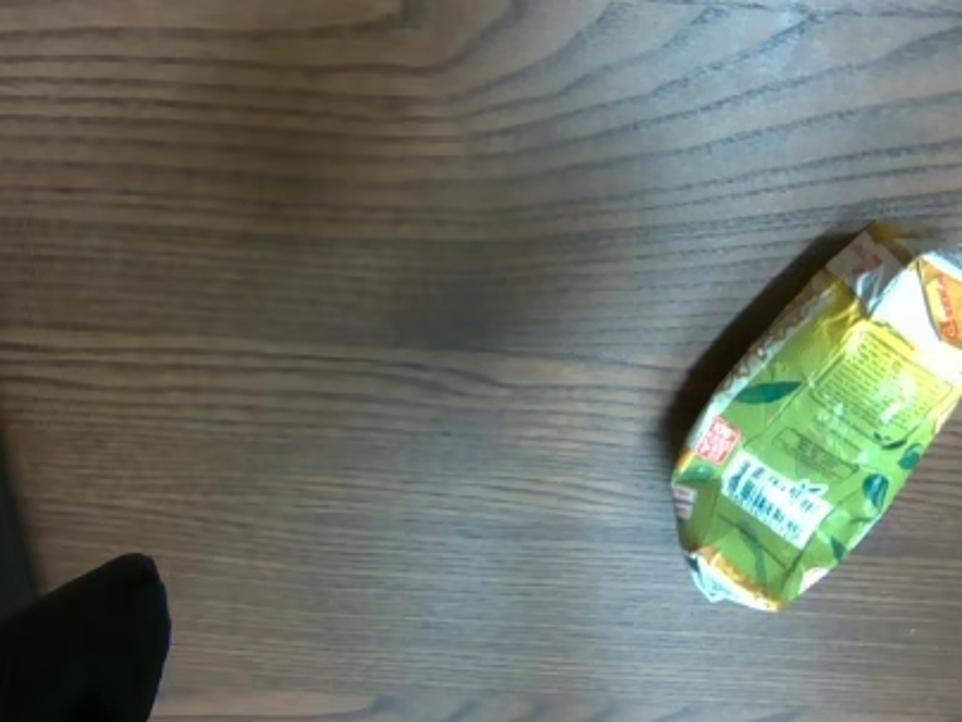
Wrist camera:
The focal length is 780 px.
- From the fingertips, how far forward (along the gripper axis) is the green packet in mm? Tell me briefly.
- Approximately 138 mm.
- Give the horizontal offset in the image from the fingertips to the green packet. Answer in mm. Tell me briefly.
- Should be 85 mm right.
